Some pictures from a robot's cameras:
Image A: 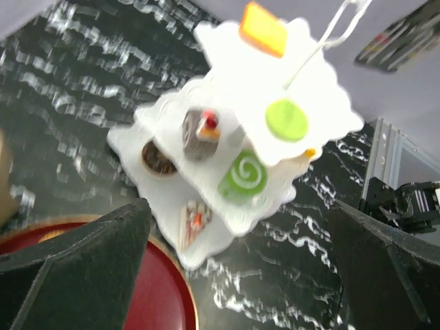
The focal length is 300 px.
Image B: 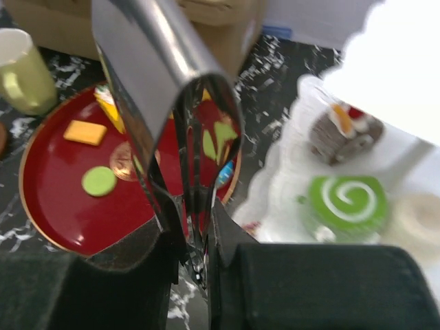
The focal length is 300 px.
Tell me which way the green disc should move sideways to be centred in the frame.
Right
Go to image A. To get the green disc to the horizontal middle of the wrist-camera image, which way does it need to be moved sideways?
Left
